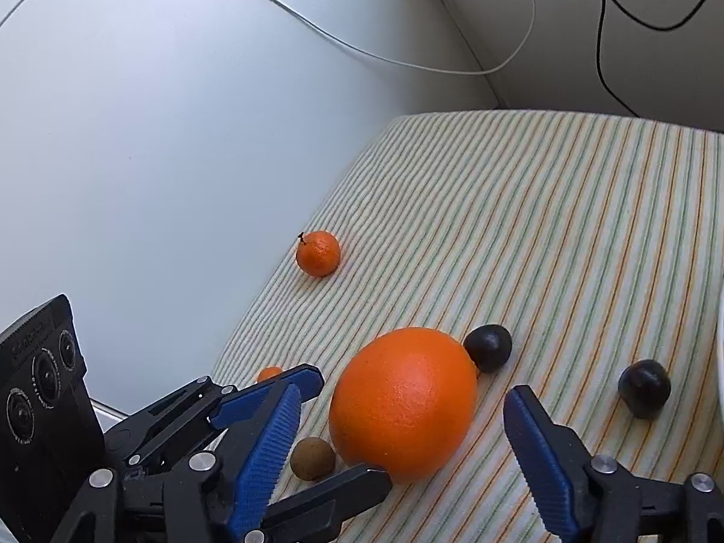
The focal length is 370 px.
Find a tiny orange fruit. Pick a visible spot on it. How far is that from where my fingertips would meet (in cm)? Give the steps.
Where the fingertips would meet: pixel (400, 396), depth ≈ 12.9 cm
Tiny orange fruit: pixel (316, 254), depth ≈ 28.5 cm
Ahead = object depth − fingertip depth = 28.5 − 12.9 = 15.6 cm
Right of the fingertips ≈ -6.4 cm
Down from the fingertips ≈ -6.7 cm
Distance = √(ahead² + right² + down²) = √(15.6² + (-6.4)² + (-6.7)²) = 18.1 cm
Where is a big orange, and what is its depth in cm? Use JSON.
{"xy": [403, 401], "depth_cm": 13.8}
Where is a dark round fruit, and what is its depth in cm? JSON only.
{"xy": [643, 382], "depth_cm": 11.9}
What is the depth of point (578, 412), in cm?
14.6
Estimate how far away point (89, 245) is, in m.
0.225
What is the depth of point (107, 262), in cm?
24.0
